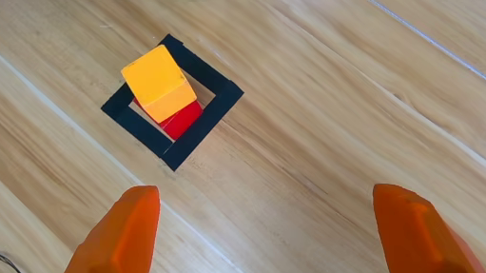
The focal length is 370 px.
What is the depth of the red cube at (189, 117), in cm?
34.4
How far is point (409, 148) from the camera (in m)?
0.34
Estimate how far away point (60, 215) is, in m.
0.35
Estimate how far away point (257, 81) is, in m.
0.36
